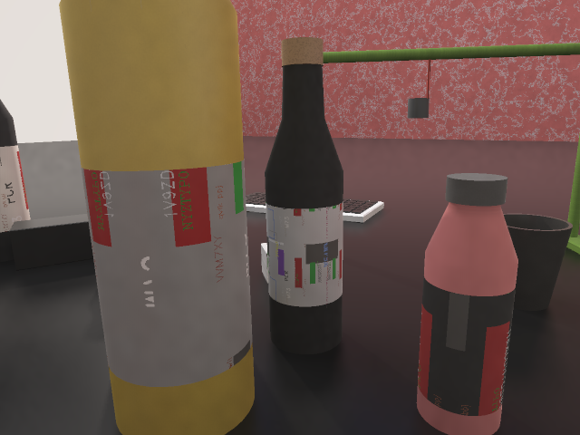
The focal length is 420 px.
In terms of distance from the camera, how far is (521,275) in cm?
37.6

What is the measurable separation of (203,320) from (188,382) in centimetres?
3.6

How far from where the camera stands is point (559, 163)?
1497mm

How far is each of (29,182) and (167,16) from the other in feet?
4.44

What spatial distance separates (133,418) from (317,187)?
181mm

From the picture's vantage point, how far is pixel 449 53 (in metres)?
0.53

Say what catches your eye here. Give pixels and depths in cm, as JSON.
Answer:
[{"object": "cup", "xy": [536, 256], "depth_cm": 36.5}, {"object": "bottle", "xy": [304, 211], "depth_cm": 29.5}, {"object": "cap", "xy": [418, 108], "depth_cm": 54.9}]

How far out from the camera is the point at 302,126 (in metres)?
0.29

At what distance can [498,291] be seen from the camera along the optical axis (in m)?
0.21

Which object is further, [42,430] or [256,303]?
[256,303]

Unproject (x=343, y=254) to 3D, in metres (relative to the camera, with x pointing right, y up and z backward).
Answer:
(0.072, -0.049, -0.555)

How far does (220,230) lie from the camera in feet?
0.71

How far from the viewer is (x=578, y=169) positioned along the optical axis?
548 mm

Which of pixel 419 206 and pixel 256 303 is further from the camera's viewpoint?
pixel 419 206

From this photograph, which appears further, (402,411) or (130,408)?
(402,411)

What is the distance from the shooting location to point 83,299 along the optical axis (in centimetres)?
43.0

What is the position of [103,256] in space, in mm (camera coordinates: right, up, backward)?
(-96, -20, -213)

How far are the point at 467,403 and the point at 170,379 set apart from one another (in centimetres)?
16.2
